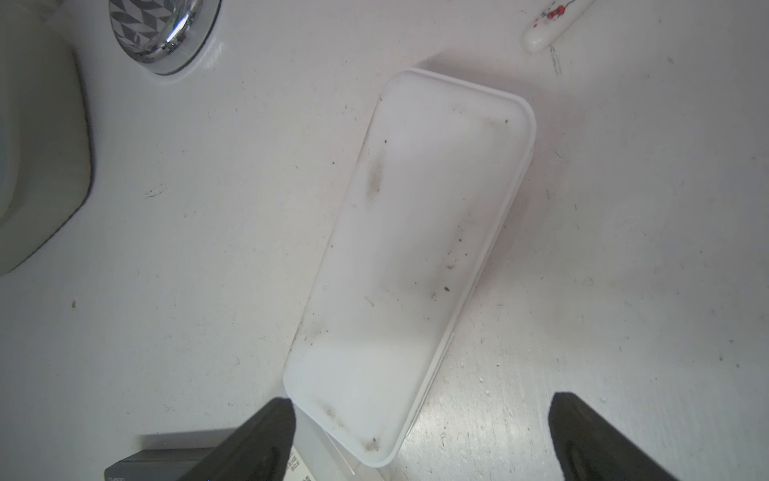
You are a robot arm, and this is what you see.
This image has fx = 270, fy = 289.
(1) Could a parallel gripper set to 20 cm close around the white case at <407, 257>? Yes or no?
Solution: yes
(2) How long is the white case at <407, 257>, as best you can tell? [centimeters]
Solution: I make the white case at <407, 257> about 20 cm.
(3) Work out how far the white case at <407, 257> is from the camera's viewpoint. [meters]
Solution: The camera is 0.15 m from the white case at <407, 257>.
